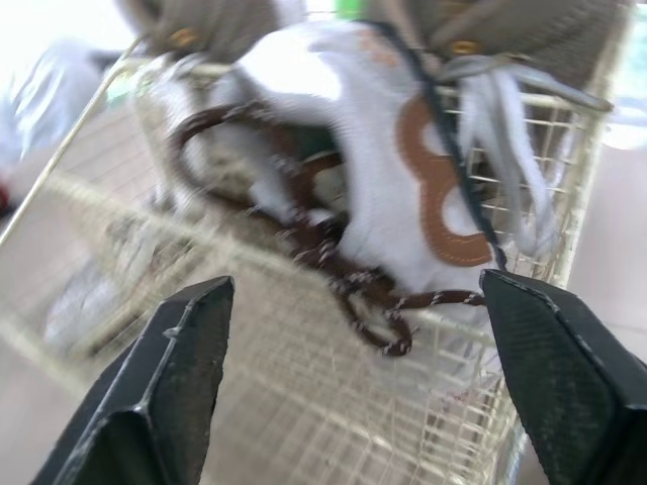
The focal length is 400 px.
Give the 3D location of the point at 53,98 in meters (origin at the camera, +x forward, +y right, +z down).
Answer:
(0.641, -0.445, -0.239)

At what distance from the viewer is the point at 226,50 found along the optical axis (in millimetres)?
186

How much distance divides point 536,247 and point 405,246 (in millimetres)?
53

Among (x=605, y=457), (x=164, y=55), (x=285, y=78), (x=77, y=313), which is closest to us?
(x=605, y=457)

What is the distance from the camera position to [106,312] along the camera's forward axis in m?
0.31

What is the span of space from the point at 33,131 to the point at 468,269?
30.53 inches

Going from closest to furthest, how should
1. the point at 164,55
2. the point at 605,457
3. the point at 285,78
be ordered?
the point at 605,457 < the point at 285,78 < the point at 164,55

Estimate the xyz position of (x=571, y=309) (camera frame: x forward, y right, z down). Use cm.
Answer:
(7.3, 4.7, 1.2)

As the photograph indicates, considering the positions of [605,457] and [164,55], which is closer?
[605,457]

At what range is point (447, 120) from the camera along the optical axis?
5.15 inches

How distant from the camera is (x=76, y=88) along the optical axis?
0.65m

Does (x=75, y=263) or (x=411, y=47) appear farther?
(x=75, y=263)

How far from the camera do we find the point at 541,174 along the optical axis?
131mm

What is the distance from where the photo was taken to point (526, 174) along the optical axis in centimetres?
13.0

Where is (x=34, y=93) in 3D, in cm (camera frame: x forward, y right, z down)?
(63.6, -47.2, -24.6)

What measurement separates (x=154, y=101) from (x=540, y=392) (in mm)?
202

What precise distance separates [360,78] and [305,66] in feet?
0.06

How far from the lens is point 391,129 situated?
0.384 ft

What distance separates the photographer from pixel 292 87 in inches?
4.21

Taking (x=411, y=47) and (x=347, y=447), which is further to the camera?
(x=347, y=447)

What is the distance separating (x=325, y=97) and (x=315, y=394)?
0.20 m

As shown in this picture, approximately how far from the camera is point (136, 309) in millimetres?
296

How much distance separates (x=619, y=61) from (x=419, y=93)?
74 mm
